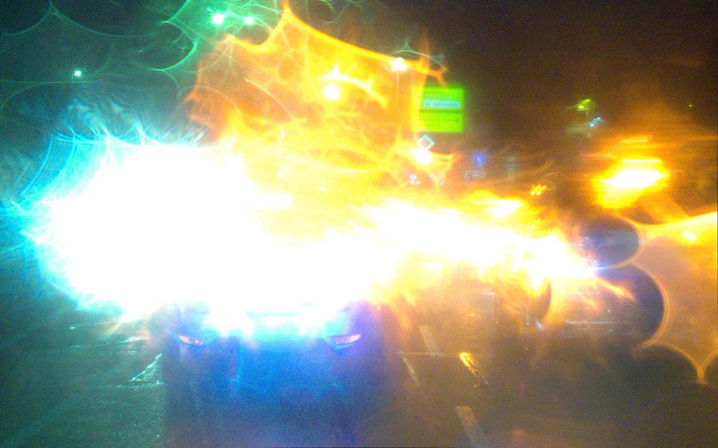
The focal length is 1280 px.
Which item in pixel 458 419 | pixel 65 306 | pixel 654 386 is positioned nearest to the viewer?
pixel 458 419

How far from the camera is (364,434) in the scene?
9.54 metres

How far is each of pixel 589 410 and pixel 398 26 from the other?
154 feet

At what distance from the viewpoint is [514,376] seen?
10.8 metres

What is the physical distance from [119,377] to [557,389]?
363cm

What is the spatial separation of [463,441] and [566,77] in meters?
48.0

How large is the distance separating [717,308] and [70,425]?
17.7ft

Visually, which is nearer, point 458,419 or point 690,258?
point 458,419

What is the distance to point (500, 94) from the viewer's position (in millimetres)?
55313

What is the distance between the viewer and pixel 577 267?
1078 cm

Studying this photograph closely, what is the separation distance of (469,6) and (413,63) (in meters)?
3.38

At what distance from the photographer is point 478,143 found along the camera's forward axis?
55486 mm

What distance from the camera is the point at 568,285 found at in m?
10.7

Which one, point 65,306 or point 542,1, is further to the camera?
point 542,1

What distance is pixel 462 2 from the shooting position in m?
54.9

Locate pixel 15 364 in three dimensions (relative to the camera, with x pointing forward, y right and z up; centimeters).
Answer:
(1167, -311, -131)

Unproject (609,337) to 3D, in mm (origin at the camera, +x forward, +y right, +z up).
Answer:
(10785, 2128, -990)

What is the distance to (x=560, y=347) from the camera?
10802 millimetres

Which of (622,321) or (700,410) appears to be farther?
(622,321)

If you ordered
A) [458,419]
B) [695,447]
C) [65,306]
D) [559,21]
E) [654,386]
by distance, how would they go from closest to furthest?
[695,447] < [458,419] < [654,386] < [65,306] < [559,21]

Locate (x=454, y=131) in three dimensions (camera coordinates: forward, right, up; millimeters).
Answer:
(55544, 4236, 3787)

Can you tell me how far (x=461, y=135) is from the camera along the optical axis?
55.5 m

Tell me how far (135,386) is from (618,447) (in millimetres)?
3724
